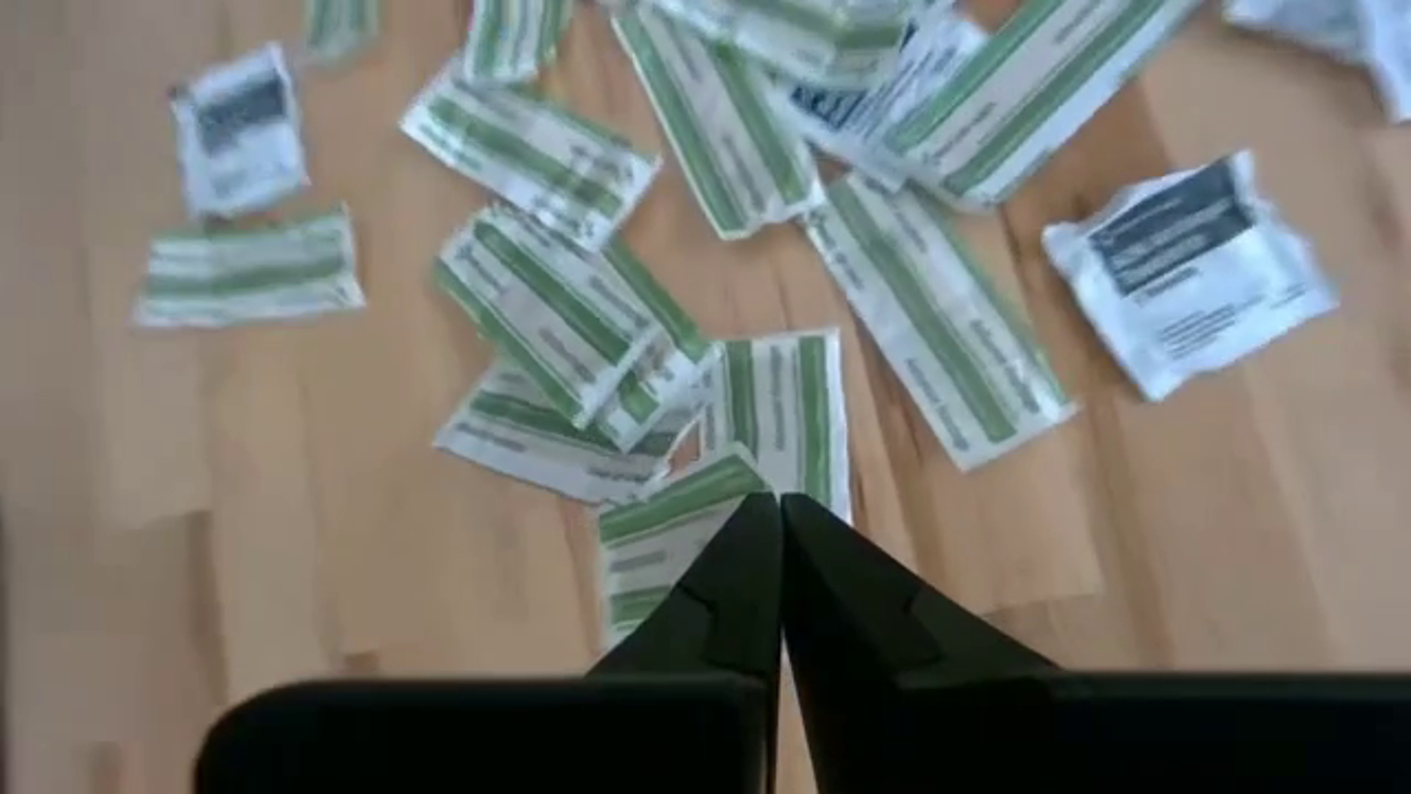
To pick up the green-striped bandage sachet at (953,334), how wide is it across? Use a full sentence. Measured across, the green-striped bandage sachet at (953,334) comes to 3.4cm.
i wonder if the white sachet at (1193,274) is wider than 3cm yes
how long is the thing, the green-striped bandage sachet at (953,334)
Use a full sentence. The maximum extent of the green-striped bandage sachet at (953,334) is roughly 8.6cm.
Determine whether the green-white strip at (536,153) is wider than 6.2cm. no
